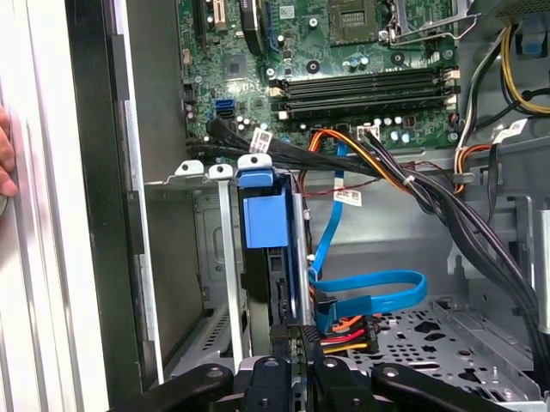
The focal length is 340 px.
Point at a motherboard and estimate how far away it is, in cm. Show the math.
Position in the image: (287, 68)
Edges: (182, 74), (458, 74)
Span in pixels = 458 - 182 = 276 px
Physical span ≈ 24.1 cm
Distance = focal length × physical span / span in pixels = 340 × 24.1 / 276 = 29.7 cm
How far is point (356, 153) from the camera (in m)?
0.264
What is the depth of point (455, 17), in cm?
27.7
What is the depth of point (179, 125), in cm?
29.3
